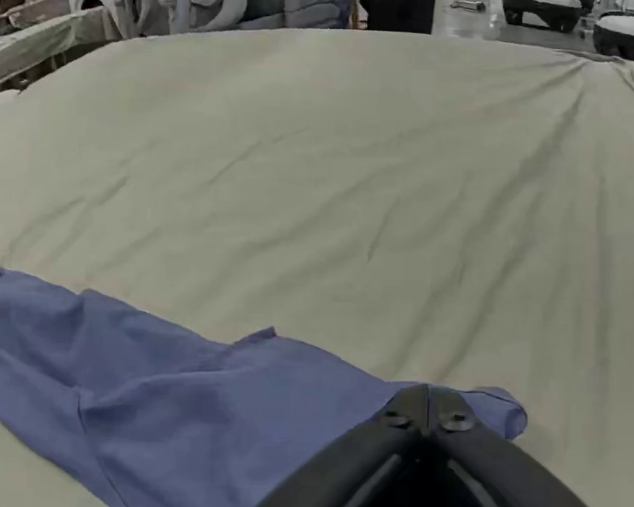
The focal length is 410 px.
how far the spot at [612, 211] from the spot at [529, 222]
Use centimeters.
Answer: 9.6cm
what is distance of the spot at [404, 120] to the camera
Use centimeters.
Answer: 51.1cm
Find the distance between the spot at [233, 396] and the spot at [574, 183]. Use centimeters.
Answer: 38.3cm
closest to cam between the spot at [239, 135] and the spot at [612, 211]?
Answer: the spot at [612, 211]
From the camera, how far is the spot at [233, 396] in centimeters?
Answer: 20.2cm
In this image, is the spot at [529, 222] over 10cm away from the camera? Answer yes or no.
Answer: yes
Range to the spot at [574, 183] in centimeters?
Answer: 36.9cm
